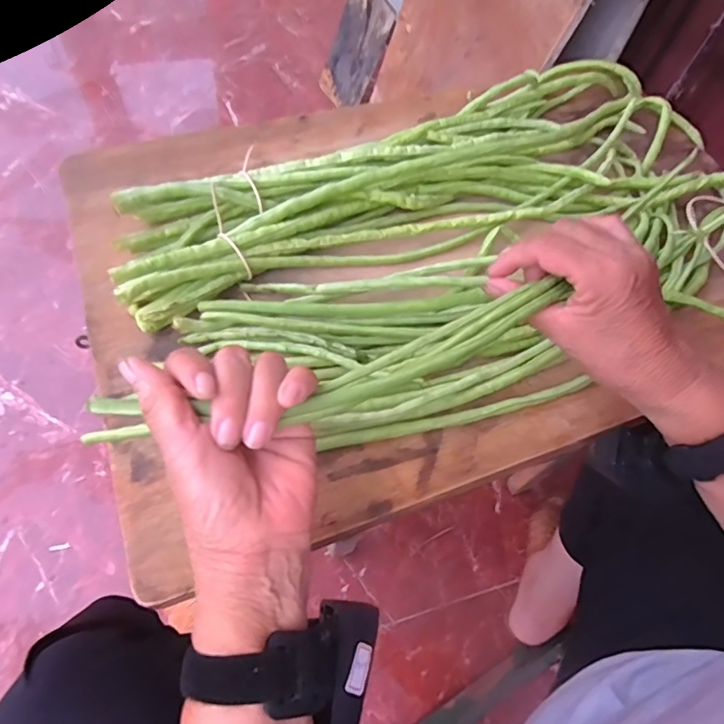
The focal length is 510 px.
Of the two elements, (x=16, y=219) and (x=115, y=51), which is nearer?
(x=16, y=219)

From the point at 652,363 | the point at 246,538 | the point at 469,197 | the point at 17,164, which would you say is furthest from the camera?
the point at 17,164

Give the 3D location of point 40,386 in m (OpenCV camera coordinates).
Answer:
(-0.544, 0.041, 0.864)

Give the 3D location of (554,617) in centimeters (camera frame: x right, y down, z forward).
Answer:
(24.7, 32.8, 65.7)

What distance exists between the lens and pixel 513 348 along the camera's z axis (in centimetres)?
41.8

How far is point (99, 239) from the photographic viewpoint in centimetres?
43.8

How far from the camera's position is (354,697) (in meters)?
0.278

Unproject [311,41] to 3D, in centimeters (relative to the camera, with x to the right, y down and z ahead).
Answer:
(-13.8, -86.9, 138.9)

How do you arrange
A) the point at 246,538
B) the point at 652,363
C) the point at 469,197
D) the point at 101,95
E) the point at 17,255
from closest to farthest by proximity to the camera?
the point at 246,538, the point at 652,363, the point at 469,197, the point at 17,255, the point at 101,95

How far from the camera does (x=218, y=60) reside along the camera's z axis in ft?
4.342

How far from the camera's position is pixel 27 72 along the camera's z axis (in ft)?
3.998

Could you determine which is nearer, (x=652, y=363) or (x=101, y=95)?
(x=652, y=363)

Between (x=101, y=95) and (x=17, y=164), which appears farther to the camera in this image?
(x=101, y=95)

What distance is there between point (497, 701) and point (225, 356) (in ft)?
2.292

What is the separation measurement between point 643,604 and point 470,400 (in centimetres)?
39.2

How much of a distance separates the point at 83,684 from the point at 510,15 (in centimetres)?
88.5

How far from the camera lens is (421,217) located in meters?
0.493

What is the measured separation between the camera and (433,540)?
32.09 inches

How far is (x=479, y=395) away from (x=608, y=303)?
0.126m

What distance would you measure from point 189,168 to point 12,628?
0.656 m

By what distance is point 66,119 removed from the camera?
1.155m

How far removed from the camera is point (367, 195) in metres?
0.457

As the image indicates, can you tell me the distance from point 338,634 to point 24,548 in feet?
2.231
